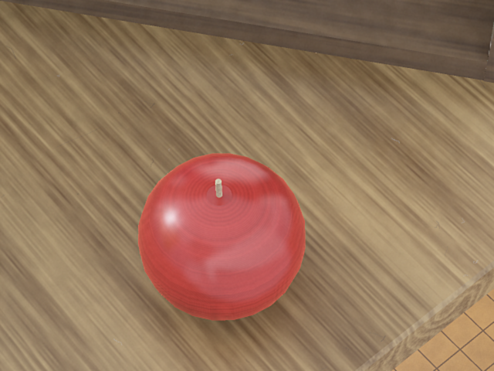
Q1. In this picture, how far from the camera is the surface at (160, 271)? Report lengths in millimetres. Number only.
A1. 553

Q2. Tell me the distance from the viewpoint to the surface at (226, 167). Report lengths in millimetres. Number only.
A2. 557

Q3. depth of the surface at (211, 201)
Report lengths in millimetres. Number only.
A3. 545

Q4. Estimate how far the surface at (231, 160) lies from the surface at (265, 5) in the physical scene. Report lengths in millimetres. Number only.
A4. 137

